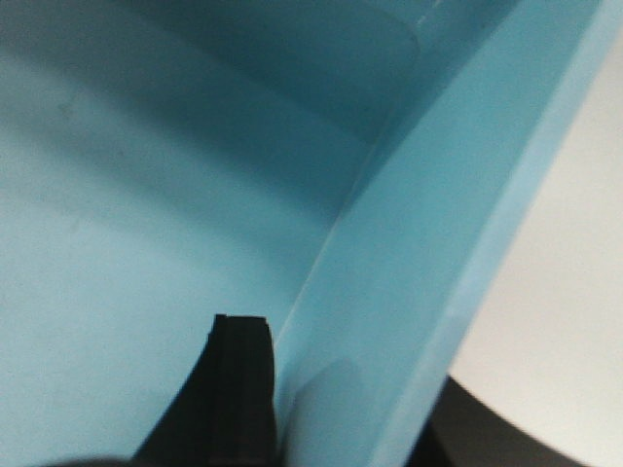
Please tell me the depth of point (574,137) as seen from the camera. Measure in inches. Around 8.3 in.
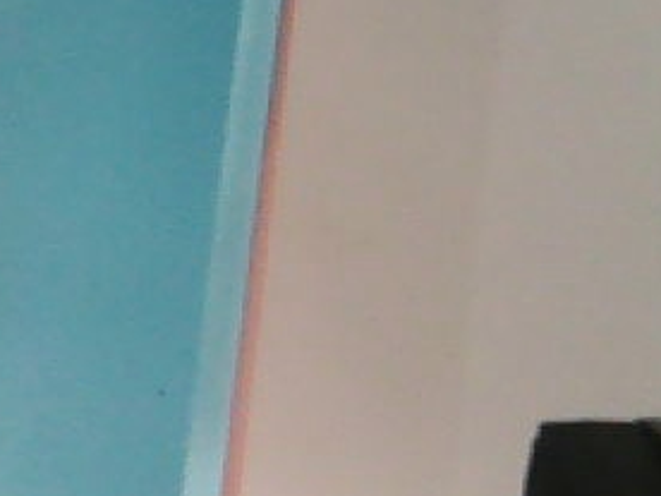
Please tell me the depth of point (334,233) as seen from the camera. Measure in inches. Around 9.8 in.
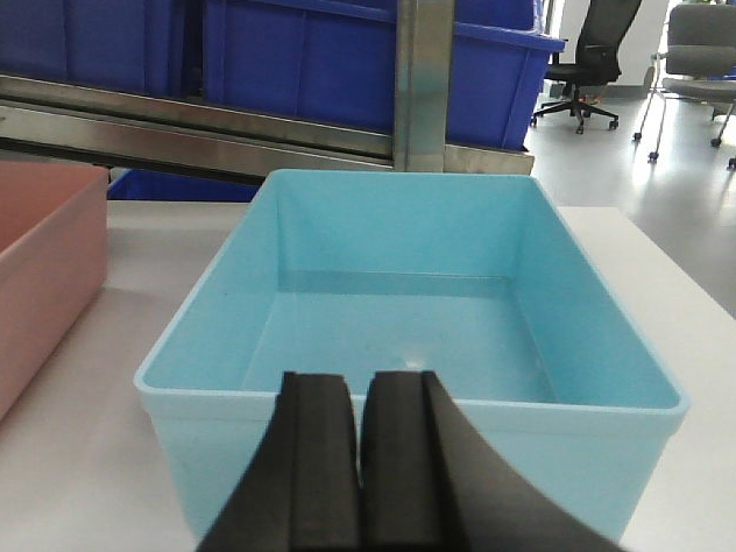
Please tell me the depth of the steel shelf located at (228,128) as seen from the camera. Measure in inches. Around 28.6 in.
